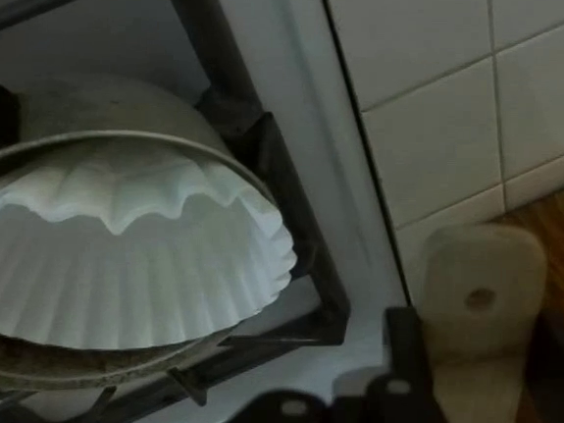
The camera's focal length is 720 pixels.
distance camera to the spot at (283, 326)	0.54 meters.
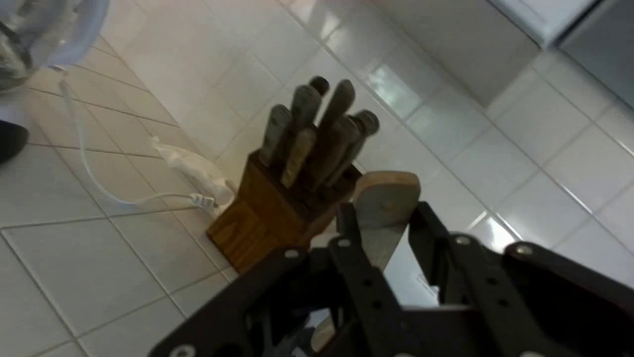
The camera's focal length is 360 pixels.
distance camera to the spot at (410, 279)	0.62 meters.
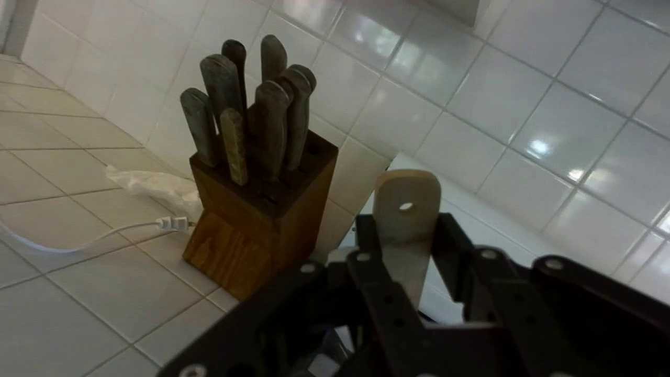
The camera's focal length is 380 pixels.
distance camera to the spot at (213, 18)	0.65 meters.
